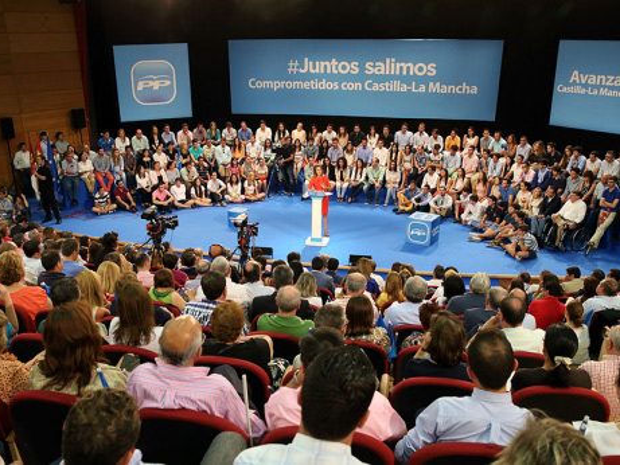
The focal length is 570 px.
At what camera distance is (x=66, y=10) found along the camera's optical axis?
41.8 ft

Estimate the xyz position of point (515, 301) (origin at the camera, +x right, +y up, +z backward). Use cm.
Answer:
(141, -48, -395)

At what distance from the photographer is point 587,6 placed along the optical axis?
471 inches

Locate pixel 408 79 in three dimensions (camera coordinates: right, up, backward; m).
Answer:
(2.41, 3.76, -14.04)

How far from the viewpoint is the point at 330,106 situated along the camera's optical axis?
1485 centimetres

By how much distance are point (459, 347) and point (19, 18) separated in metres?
12.3

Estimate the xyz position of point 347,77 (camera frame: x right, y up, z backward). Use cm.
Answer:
(95, 396, -1447)

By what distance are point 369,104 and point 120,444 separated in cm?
1362

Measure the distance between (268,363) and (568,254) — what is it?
25.6ft

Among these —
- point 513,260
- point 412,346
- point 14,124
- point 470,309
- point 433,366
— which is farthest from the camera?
point 14,124

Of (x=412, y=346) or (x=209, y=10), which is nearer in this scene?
(x=412, y=346)

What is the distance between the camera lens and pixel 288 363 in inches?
136

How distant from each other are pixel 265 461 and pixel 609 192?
31.8 feet

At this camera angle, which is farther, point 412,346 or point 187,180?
point 187,180

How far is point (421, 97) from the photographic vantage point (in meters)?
14.1

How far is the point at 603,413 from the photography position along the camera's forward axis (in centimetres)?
288

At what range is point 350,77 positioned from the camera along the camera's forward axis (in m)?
14.4

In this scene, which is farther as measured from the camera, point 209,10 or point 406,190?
point 209,10

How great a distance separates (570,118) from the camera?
1258cm

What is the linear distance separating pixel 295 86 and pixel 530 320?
11.5 meters

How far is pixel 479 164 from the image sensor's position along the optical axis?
12.2 meters

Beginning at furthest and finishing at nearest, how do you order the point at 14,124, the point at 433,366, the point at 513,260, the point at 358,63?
the point at 358,63
the point at 14,124
the point at 513,260
the point at 433,366

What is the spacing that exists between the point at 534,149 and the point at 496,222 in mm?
2434
